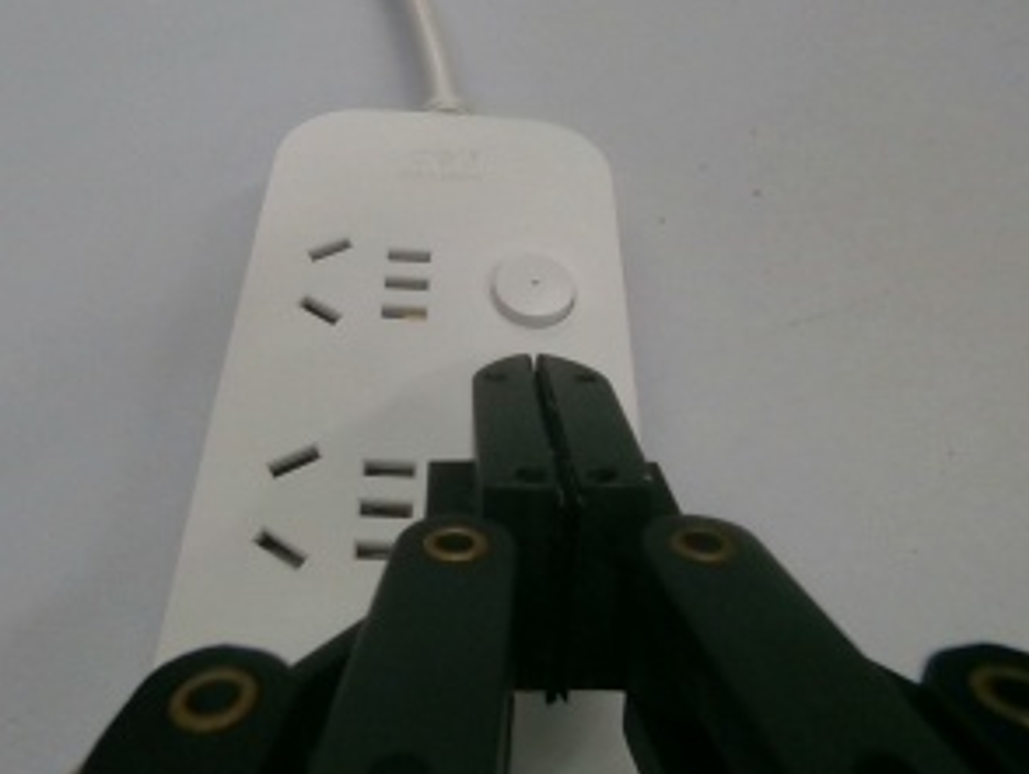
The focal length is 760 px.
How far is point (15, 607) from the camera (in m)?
0.130
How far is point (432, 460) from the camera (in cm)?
11.3
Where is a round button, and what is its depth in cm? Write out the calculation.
Pixel: (537, 285)
Edge pixels: (491, 288), (575, 288)
Span in pixels = 575 − 491 = 84 px
Physical span ≈ 1.5 cm
Distance from the camera = focal length × physical span / span in pixels = 760 × 1.5 / 84 = 13.6 cm
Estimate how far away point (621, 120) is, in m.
0.206
